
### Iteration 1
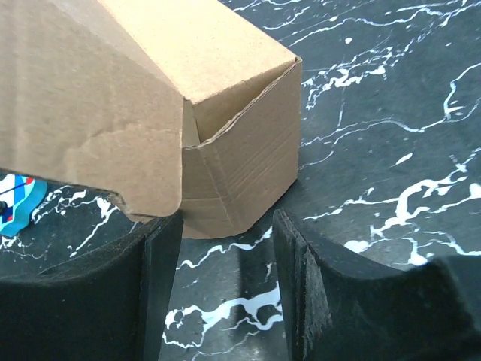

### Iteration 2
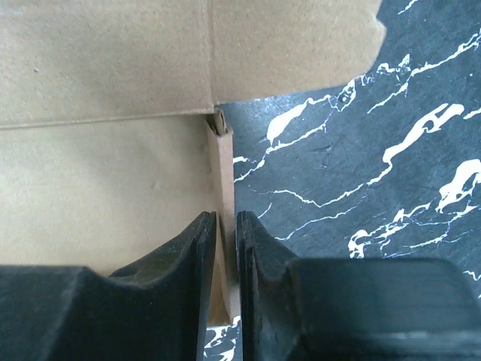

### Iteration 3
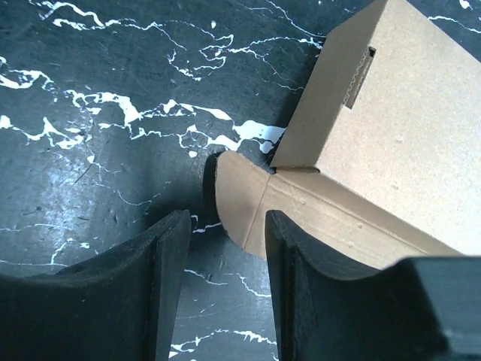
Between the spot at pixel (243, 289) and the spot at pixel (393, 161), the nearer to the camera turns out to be the spot at pixel (393, 161).
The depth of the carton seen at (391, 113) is 13.5 centimetres.
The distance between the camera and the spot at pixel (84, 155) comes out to 14.8 centimetres.
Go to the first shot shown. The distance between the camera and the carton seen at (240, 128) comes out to 11.6 centimetres.
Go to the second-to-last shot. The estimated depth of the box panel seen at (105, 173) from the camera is 14.7 centimetres.
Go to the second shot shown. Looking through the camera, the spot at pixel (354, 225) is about 19.5 centimetres away.
